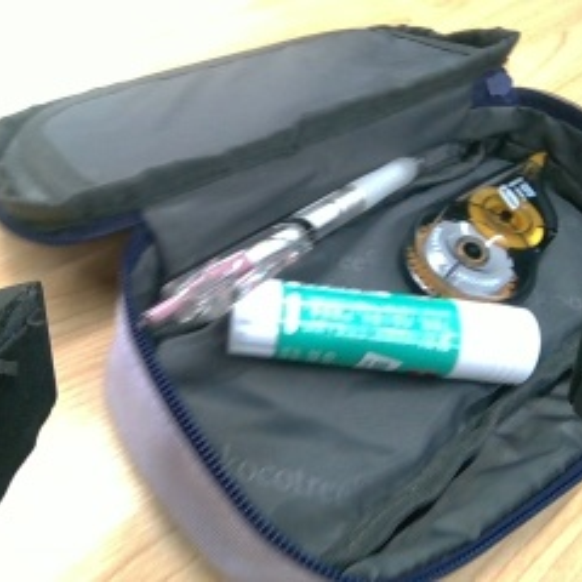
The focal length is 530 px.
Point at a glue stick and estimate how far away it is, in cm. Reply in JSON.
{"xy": [331, 326], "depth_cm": 16.1}
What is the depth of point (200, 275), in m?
0.16
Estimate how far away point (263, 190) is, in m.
0.19
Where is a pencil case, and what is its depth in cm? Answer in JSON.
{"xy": [333, 474], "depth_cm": 14.9}
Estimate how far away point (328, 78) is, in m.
0.21
